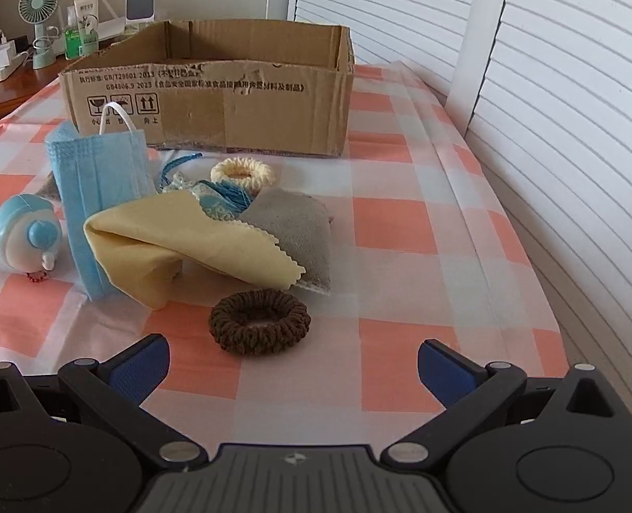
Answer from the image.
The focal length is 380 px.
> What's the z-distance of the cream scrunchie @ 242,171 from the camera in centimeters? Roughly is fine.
29 cm
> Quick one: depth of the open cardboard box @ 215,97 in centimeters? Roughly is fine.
28 cm
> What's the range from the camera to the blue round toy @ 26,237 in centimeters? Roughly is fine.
18 cm
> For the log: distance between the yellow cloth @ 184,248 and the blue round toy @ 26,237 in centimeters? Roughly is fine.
10 cm
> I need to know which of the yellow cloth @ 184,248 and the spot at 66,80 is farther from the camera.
the spot at 66,80
